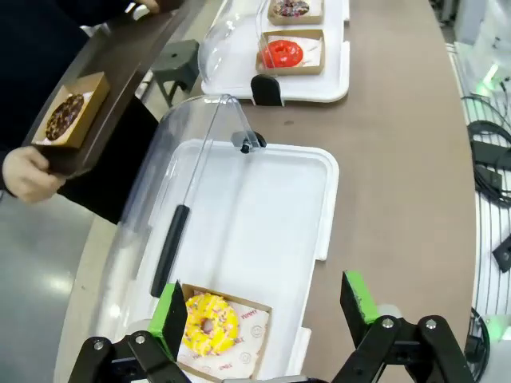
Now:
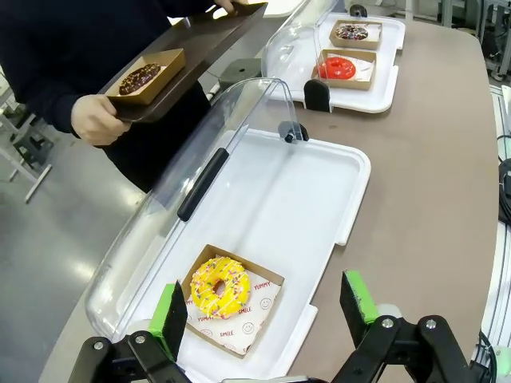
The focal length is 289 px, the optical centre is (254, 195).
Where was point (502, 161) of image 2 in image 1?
[468, 126]
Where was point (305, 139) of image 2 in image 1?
[262, 145]
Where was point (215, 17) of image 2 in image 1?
[136, 18]
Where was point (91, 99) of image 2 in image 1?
[19, 155]
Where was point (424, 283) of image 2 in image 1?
[410, 281]
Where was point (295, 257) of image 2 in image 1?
[277, 279]
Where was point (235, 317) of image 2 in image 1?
[229, 350]
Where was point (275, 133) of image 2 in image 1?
[229, 142]
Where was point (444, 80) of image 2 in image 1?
[399, 50]
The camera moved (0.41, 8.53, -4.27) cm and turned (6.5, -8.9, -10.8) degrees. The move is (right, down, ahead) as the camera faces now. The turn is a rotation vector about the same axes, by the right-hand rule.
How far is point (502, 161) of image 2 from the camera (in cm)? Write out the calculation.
Same point in image 1: (468, 126)
Lens distortion: too large to triangulate
Depth ≈ 54.8 cm
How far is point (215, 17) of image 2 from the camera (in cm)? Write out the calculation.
Same point in image 1: (136, 18)
Lens distortion: too large to triangulate
Depth ≈ 59.6 cm
